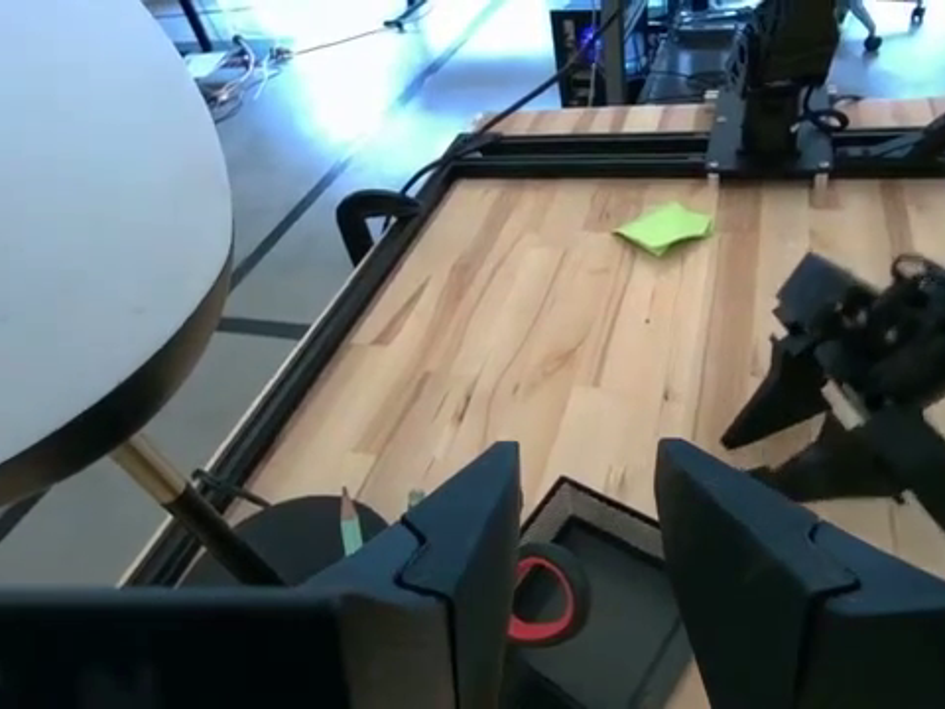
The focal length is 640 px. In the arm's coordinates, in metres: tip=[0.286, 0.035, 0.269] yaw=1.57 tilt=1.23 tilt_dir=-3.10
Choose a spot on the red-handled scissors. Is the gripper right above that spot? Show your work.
Red-handled scissors: at (544, 639)
Where the gripper would land: below the image
Gap right in the image ~ -0.036 m
Gap up in the image ~ 0.092 m
Image right, in the arm's axes = (cos(yaw), sin(yaw)) = (cos(1.57), sin(1.57)) = (0.001, 1.000)
Image up, in the arm's axes = (-sin(yaw), cos(yaw)) = (-1.000, 0.001)
Move = gap right * image right + gap up * image up = -0.036 * (0.001, 1.000) + 0.092 * (-1.000, 0.001) = (-0.092, -0.036) m
New position = tip + move = (0.286, 0.035) + (-0.092, -0.036) = (0.194, -0.001) m
Distance to move = sqrt((-0.092)**2 + (-0.036)**2) = 0.099 m
Lined up (within 0.02 m)? 0.099 >= 0.02, so no
